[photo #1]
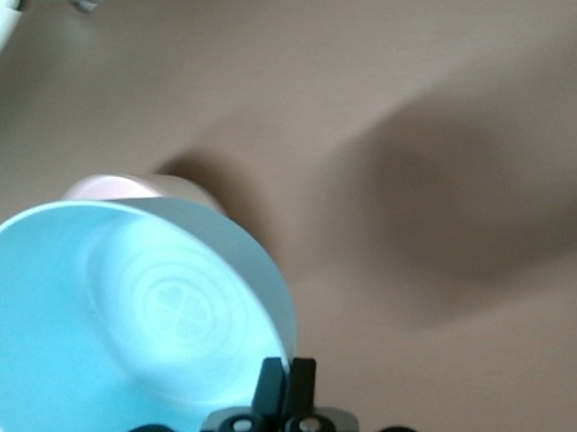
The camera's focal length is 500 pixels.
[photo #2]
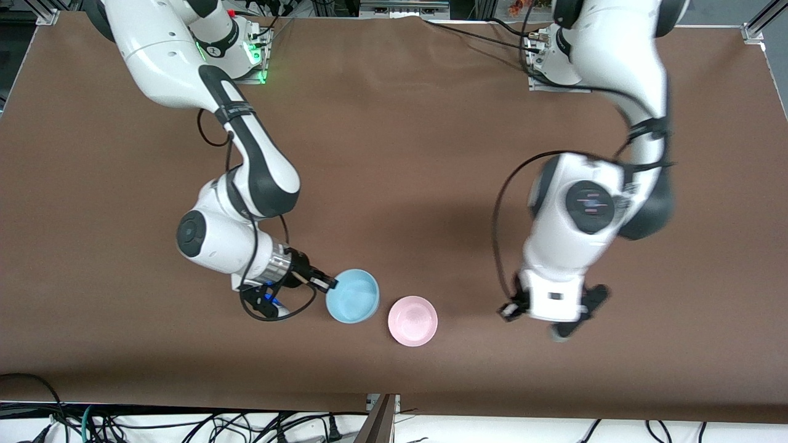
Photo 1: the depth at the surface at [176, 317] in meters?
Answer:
0.201 m.
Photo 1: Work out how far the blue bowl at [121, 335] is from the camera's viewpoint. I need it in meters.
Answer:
0.208 m.
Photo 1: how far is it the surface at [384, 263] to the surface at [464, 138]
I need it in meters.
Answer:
0.089 m.
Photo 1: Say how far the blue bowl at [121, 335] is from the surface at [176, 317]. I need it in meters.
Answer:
0.026 m.
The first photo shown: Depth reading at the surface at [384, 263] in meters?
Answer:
0.296 m.
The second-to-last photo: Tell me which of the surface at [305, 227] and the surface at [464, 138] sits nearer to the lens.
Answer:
The surface at [464, 138].
